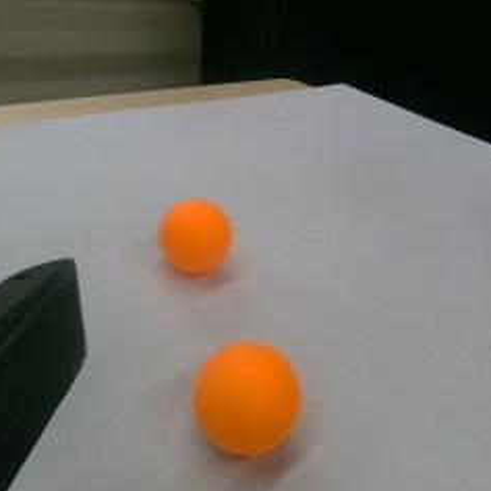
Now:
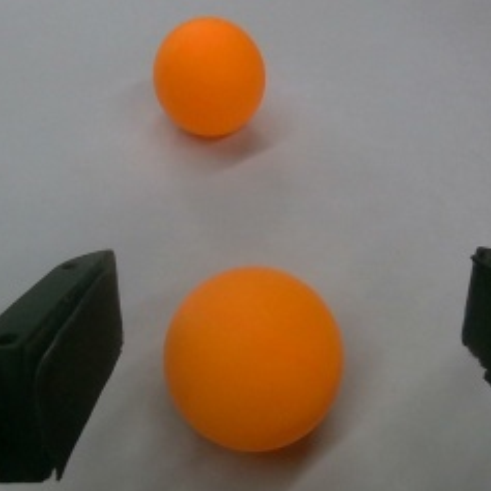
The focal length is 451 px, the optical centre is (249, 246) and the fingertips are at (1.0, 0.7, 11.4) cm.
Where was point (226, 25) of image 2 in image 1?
[208, 204]
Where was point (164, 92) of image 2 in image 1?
[164, 242]
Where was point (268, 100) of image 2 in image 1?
[235, 250]
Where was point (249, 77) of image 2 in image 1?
[222, 233]
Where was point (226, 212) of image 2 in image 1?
[211, 321]
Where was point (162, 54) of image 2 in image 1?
[165, 219]
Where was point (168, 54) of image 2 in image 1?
[170, 219]
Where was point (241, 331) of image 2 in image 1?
[243, 372]
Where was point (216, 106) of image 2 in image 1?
[202, 252]
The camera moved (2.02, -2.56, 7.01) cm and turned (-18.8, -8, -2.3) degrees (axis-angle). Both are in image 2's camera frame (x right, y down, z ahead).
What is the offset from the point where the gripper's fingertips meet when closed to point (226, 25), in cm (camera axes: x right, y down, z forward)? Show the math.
Same point in image 1: (208, 204)
Lens distortion: small
Without the rotation = (208, 204) rotated by (18.8, 8, 2.3) degrees = (276, 44)
Parallax in x = 276 - 226 = 50 px
Pixels from centre = 276 - 249 = 27 px
Depth = (focal length * move right - pixels from centre * move ahead) / parallax = (451 * 2.02 - 27 * 7.01) / 50 = (911.02 - 189.27) / 50 = 721.75 / 50 = 14.4 cm
Right of the camera = (x - centre x) * depth / focal length = (226 - 249) * 14.4 / 451 = -0.7 cm
Down from the camera = (y - centre y) * depth / focal length = (25 - 246) * 14.4 / 451 = -7.1 cm
Offset = (right, down, depth) - fingertips = (-0.7, -7.1, 14.4) - (1.0, 0.7, 11.4) = (-1.7, -7.8, 3.0) cm
Would closing now pinch that exact spot? no
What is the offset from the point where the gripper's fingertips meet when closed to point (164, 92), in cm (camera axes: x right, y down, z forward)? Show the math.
Same point in image 1: (164, 242)
Lens distortion: small
Without the rotation = (164, 242) rotated by (18.8, 8, 2.3) degrees = (229, 87)
Parallax in x = 229 - 164 = 65 px
Pixels from centre = 229 - 249 = -20 px
Depth = (focal length * move right - pixels from centre * move ahead) / parallax = (451 * 2.02 - (-20) * 7.01) / 65 = (911.02 - (-140.2)) / 65 = 1051.22 / 65 = 16.2 cm
Right of the camera = (x - centre x) * depth / focal length = (164 - 249) * 16.2 / 451 = -3.1 cm
Down from the camera = (y - centre y) * depth / focal length = (92 - 246) * 16.2 / 451 = -5.5 cm
Offset = (right, down, depth) - fingertips = (-3.1, -5.5, 16.2) - (1.0, 0.7, 11.4) = (-4.1, -6.2, 4.8) cm
Would closing now pinch that exact spot? no
